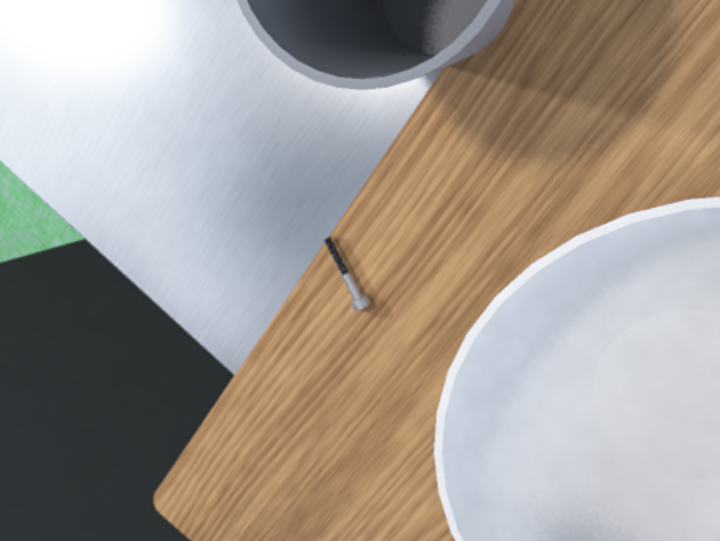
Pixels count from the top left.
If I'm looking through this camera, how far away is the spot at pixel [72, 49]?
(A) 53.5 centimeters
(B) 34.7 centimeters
B
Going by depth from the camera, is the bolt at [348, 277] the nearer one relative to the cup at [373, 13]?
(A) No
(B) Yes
A
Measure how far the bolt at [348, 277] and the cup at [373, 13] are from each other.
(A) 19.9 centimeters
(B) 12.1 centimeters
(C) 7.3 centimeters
B
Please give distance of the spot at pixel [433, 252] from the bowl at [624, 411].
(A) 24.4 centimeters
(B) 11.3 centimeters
B
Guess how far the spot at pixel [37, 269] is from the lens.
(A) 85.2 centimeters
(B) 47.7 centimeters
A
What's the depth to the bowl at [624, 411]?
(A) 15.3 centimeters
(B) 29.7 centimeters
B
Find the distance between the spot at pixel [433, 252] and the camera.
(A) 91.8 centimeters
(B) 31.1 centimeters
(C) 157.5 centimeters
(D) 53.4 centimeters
B
